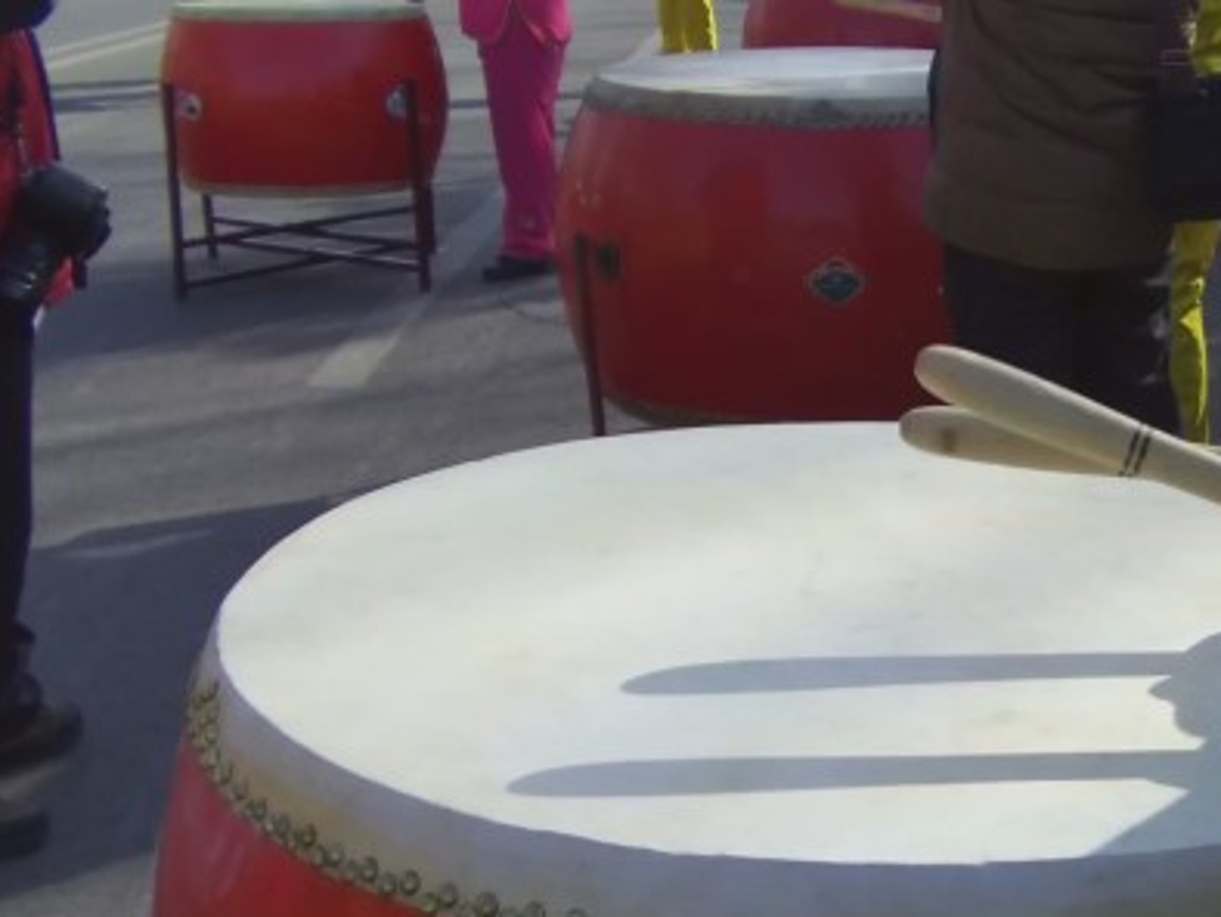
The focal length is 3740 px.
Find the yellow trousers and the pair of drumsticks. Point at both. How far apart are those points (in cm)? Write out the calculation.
Yellow trousers: pixel (1191, 326), depth ≈ 416.1 cm
Pair of drumsticks: pixel (1120, 450), depth ≈ 224.9 cm
Gap across the image ≈ 24.4 cm
Depth gap = 416.1 − 224.9 = 191.2 cm
Distance = √(gap across the image² + depth gap²) = √(24.4² + 191.2²) = 192.8 cm
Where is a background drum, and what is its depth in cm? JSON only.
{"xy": [754, 233], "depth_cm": 428.9}
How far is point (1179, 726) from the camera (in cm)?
215.4
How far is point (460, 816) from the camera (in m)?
2.02
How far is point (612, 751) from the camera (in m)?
2.10
